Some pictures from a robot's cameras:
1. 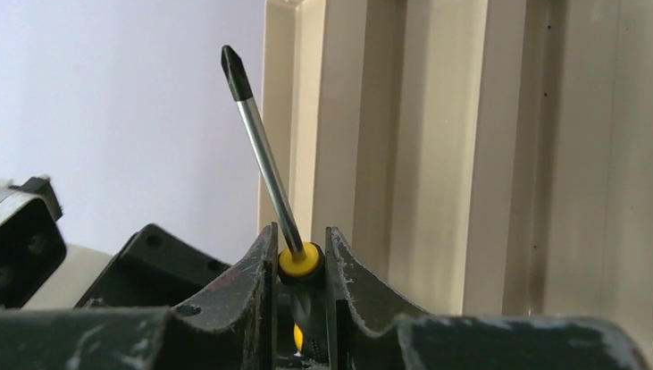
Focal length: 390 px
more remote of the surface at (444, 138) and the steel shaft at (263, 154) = the surface at (444, 138)
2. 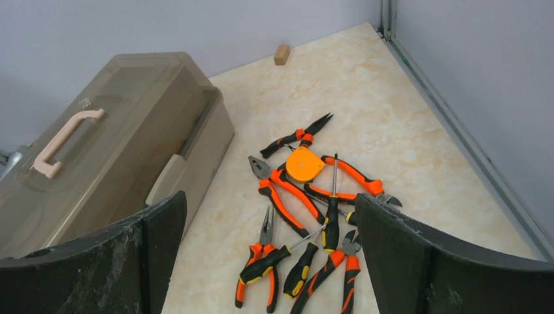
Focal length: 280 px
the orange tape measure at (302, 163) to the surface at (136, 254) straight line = 41.3 centimeters
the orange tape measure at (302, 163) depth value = 49.7 centimeters
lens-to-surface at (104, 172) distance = 36.6 centimeters
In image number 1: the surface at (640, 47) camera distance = 33.6 centimeters
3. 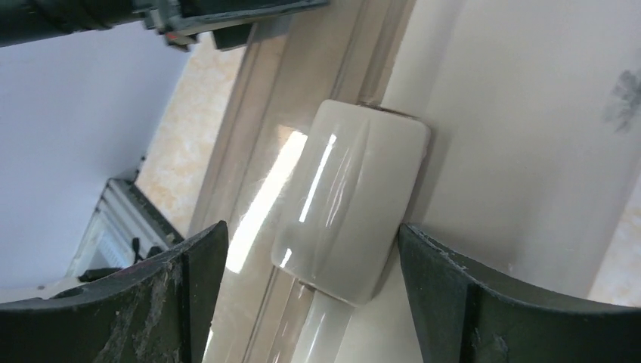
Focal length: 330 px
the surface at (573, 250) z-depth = 11.9 centimeters
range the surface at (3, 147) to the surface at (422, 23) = 65.4 centimeters
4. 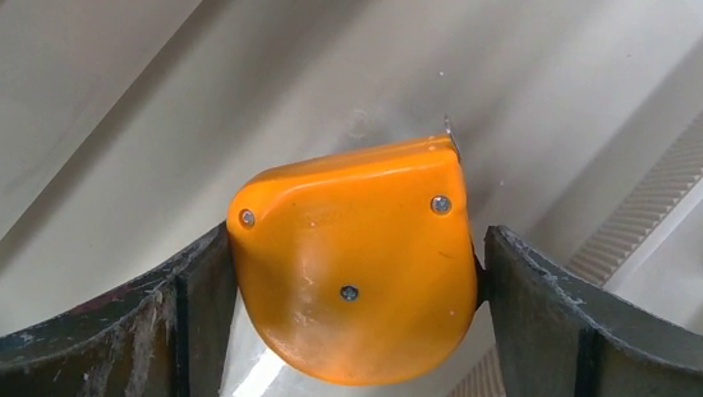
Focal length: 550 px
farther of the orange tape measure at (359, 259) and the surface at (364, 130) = the surface at (364, 130)
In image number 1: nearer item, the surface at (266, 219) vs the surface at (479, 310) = the surface at (479, 310)
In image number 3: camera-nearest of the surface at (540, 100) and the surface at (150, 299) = the surface at (150, 299)
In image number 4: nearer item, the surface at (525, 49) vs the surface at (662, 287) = the surface at (525, 49)
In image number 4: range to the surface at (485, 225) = 17.1 centimeters
